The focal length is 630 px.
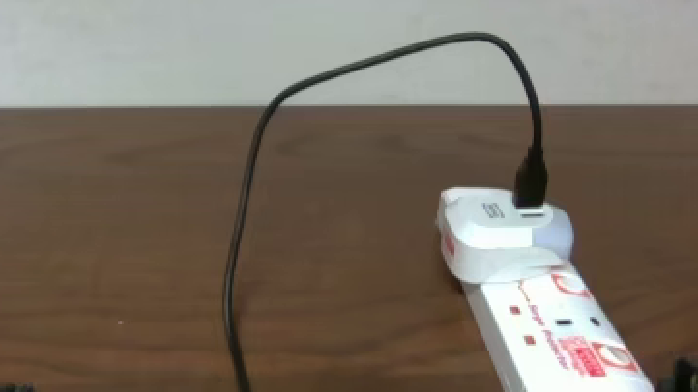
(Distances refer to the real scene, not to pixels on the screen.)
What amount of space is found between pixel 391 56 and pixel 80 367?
1.285 feet

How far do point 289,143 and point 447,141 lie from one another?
0.14 meters

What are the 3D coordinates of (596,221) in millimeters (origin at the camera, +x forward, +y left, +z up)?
(454, -177, -18)

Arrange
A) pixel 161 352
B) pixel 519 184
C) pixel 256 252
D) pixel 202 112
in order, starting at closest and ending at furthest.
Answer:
1. pixel 161 352
2. pixel 519 184
3. pixel 256 252
4. pixel 202 112

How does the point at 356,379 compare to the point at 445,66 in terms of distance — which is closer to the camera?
the point at 356,379

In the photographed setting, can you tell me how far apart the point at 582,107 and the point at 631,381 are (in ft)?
1.31

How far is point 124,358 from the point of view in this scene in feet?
1.06

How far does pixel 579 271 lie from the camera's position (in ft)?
1.31

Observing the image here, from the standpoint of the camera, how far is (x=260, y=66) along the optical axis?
0.59 meters

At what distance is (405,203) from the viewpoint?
465 millimetres

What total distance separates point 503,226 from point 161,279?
0.20 meters

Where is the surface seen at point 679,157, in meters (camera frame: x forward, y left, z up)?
(0.545, -0.283, 0.033)

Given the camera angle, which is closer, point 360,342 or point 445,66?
point 360,342

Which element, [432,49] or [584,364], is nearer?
[584,364]

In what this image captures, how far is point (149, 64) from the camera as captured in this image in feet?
1.91

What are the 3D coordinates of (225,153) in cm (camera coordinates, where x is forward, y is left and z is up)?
(52.4, 10.4, 3.6)

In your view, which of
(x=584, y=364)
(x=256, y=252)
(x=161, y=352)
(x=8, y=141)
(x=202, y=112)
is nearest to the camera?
(x=584, y=364)

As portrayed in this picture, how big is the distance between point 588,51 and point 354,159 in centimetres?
27.0

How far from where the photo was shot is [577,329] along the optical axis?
32.0cm

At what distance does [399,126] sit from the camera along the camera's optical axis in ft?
1.90

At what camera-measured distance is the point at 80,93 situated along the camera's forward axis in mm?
588

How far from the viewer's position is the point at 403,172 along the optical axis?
1.651 feet

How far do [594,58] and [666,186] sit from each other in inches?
6.86
